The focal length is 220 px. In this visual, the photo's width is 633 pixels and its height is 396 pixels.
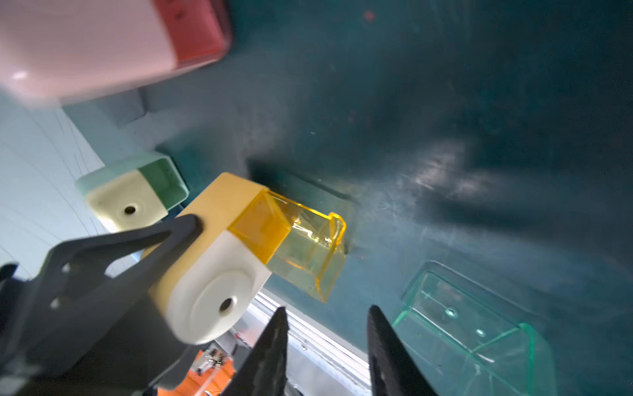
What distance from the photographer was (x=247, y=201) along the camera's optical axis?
0.134m

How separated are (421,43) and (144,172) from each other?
0.885 feet

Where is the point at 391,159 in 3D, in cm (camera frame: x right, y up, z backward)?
(3.1, 1.4, -9.8)

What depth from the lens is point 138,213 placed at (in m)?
0.232

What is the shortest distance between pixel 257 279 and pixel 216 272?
3.0cm

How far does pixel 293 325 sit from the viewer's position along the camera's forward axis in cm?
31.9

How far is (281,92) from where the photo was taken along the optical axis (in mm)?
114

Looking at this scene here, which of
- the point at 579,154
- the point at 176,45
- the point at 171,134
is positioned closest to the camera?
the point at 579,154

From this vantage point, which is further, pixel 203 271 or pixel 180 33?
pixel 203 271

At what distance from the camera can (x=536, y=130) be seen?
6.6 centimetres

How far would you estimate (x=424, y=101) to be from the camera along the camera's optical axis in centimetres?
7.9

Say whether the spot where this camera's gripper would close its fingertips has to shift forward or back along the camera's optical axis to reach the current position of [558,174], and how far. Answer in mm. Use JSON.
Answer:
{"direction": "back", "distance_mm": 27}

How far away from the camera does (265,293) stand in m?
0.318

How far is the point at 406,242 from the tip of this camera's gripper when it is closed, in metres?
0.057

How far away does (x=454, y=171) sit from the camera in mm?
86

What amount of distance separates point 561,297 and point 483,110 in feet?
0.254

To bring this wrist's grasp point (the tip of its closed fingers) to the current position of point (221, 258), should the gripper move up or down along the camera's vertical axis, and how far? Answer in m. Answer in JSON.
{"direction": "up", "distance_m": 0.018}

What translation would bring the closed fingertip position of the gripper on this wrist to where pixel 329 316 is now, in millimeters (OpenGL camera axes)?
(8, -66, -131)

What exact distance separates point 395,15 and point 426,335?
0.169 meters

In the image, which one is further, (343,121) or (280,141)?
(280,141)

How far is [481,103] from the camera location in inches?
2.77

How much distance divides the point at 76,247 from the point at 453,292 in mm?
214

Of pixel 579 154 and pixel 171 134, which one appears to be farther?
pixel 171 134

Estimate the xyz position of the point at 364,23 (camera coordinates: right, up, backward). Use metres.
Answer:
(0.015, 0.056, -0.078)

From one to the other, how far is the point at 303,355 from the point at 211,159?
33.6 centimetres

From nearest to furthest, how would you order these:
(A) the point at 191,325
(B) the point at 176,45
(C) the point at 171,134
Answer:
(B) the point at 176,45 < (A) the point at 191,325 < (C) the point at 171,134

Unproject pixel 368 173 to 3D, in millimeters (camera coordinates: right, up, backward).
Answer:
(23, 10, -109)
